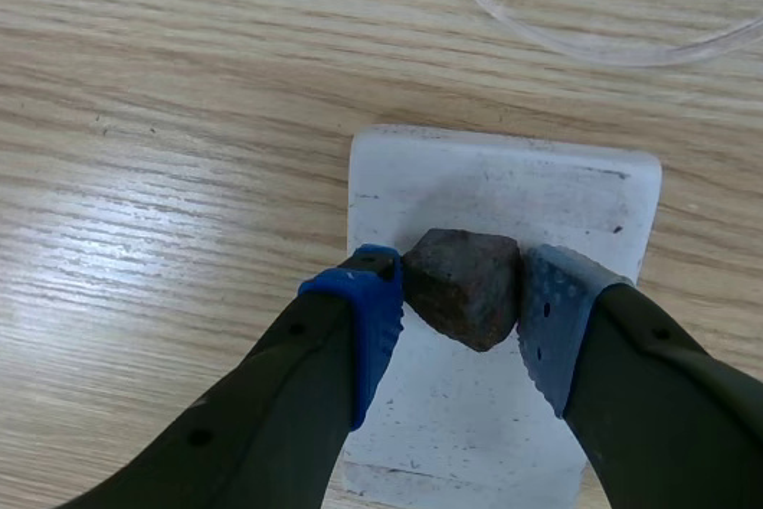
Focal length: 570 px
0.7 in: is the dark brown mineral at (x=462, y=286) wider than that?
Yes
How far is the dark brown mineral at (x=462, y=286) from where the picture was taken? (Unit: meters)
~0.127 m
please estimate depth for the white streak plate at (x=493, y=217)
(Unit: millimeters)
~117 mm
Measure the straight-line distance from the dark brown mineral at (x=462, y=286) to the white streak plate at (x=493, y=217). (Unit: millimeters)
~18 mm
